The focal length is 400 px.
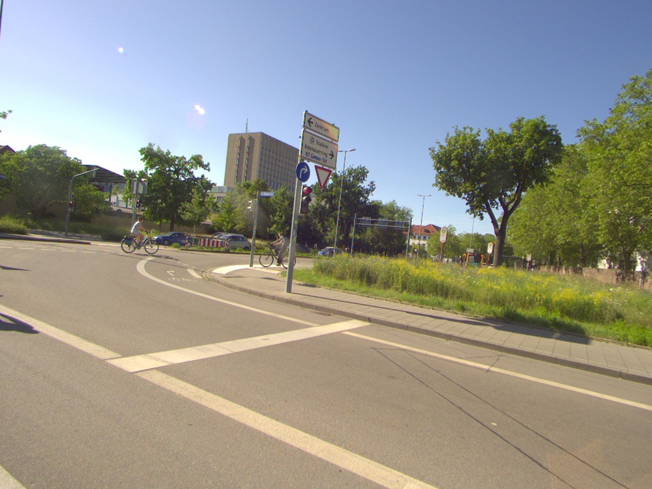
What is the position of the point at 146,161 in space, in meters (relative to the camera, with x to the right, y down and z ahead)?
(-23.22, -10.26, 52.89)

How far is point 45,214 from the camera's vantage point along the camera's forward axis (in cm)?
5060

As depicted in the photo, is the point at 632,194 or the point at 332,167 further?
the point at 632,194

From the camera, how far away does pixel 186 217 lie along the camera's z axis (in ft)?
150

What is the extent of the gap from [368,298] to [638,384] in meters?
7.32

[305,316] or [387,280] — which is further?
[387,280]

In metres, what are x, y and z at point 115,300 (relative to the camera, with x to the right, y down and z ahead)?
(-4.32, 1.12, 8.32)

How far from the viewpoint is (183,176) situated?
5612 cm

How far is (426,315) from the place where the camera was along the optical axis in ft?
35.2

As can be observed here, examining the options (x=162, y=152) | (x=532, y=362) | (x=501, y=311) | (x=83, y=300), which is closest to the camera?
(x=532, y=362)

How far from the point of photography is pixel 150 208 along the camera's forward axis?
56.7 metres

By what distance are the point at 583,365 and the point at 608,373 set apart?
0.39 m

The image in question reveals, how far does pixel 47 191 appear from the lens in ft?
125

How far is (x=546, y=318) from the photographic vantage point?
34.3ft

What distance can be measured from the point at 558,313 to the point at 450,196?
18.4 meters

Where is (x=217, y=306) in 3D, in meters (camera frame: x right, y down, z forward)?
(-2.45, 1.35, 9.12)

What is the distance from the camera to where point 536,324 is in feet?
34.5

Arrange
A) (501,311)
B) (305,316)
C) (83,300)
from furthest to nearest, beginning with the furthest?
(501,311) → (305,316) → (83,300)

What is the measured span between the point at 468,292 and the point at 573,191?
104 ft

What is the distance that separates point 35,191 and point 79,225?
7632mm

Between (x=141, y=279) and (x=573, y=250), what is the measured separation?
203ft

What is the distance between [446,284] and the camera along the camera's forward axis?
13469 millimetres

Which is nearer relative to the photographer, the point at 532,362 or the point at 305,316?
the point at 532,362
